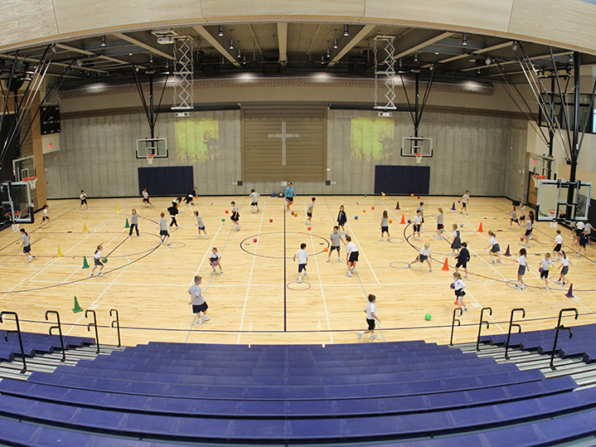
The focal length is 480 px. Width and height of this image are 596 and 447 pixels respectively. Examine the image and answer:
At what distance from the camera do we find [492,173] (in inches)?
1280

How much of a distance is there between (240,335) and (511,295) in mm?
9016

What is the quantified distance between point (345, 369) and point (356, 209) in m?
19.6

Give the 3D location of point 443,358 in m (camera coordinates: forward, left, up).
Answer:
(10.01, -3.04, -2.82)

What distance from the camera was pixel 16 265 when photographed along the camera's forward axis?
18.5 meters

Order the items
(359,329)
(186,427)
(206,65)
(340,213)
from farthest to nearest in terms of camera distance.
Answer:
1. (206,65)
2. (340,213)
3. (359,329)
4. (186,427)

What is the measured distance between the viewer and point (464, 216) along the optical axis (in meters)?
26.5

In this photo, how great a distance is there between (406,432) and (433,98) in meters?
28.1

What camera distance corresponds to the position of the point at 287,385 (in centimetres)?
804

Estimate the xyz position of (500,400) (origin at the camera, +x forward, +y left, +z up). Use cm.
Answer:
(676, -284, -250)

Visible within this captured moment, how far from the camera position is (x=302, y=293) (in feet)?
51.8

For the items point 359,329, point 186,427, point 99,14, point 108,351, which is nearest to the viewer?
point 186,427

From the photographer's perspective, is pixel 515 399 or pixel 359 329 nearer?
pixel 515 399

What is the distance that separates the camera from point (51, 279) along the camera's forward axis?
17.0 m

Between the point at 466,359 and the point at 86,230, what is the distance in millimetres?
19514

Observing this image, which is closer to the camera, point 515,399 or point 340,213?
point 515,399

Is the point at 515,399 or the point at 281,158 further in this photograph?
the point at 281,158

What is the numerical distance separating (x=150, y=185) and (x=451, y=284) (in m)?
22.7

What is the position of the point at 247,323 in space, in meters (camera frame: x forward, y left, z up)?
(13.54, 1.45, -2.86)

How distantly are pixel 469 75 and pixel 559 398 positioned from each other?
1082 inches

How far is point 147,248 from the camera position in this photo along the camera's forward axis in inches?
807

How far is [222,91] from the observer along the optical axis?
99.1ft

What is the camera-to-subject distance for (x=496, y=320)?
13820 millimetres
